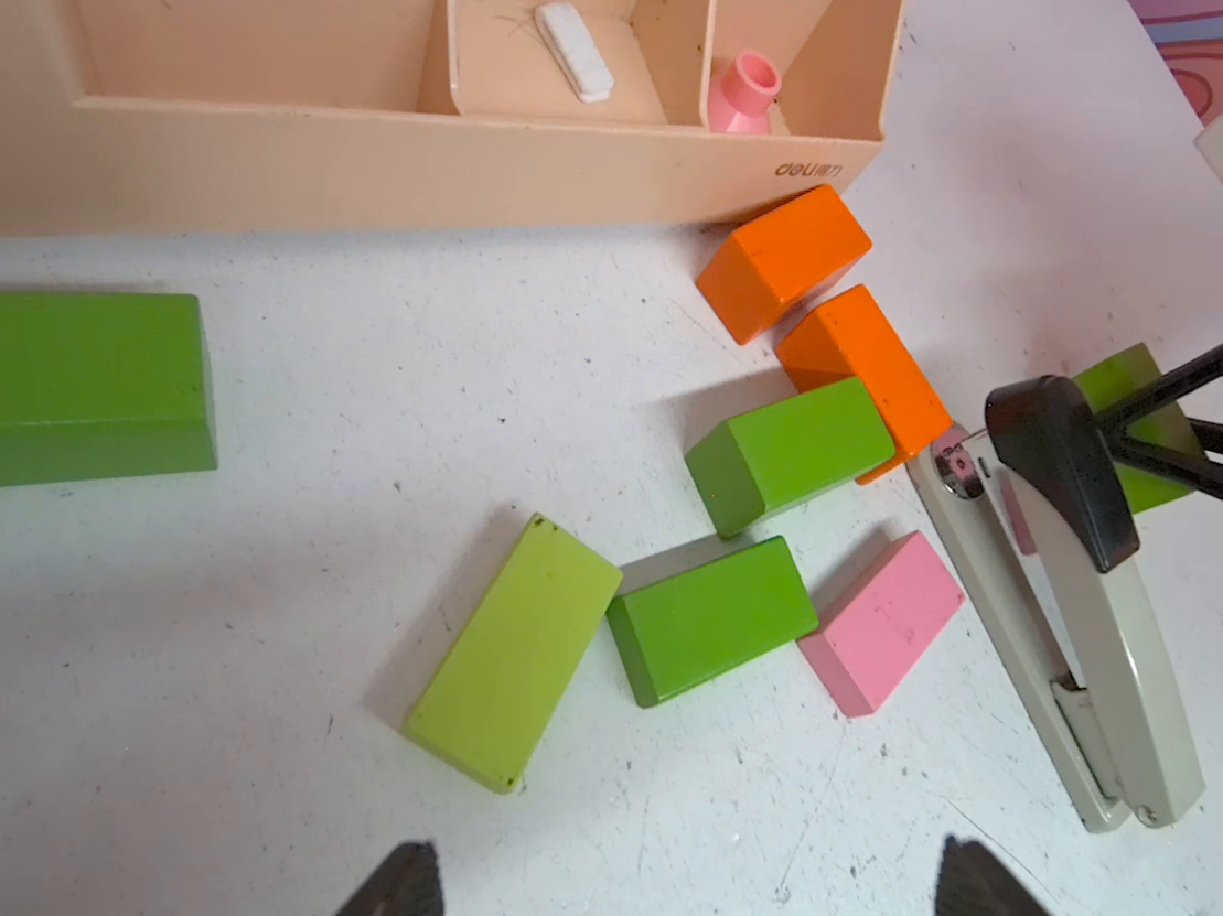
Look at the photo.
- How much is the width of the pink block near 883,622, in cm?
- Roughly 3.4 cm
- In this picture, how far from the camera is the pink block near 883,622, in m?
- Roughly 0.237 m
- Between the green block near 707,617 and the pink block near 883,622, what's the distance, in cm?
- Roughly 6.4 cm
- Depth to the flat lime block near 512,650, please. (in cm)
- Roughly 18.4 cm
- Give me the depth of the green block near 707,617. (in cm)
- Roughly 21.1 cm
